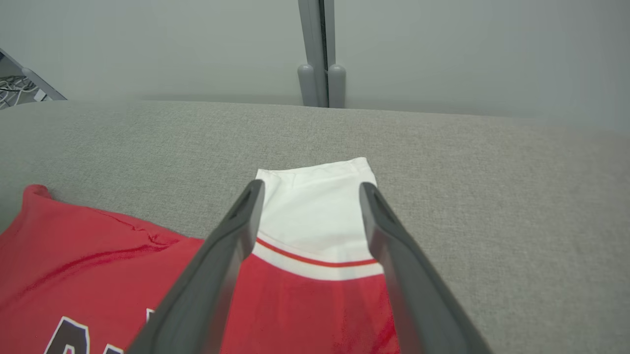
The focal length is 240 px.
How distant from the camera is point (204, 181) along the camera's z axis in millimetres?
250

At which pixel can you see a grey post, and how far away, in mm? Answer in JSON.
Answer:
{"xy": [320, 49], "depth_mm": 513}

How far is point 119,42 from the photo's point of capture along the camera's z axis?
0.57 m

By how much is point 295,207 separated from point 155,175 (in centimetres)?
16.6

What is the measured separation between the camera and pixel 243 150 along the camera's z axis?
0.887 feet

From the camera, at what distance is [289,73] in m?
0.57

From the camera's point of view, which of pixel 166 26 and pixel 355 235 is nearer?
pixel 355 235

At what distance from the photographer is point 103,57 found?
0.63 metres

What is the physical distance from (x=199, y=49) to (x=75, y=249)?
0.50 meters

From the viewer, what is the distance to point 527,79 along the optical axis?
0.45 metres

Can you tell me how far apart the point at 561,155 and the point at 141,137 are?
479 millimetres

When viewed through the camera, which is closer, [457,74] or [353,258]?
[353,258]

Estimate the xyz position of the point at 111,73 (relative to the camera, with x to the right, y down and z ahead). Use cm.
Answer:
(-58.7, -29.3, 67.7)

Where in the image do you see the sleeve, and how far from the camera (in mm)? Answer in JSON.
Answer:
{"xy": [315, 211], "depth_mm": 207}

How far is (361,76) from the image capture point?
537 millimetres

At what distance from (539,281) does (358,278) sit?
138mm

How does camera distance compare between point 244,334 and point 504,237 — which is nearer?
point 244,334

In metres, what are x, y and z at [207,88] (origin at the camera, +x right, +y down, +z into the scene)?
(-0.289, -0.234, 0.653)

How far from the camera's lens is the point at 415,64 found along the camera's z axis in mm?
484
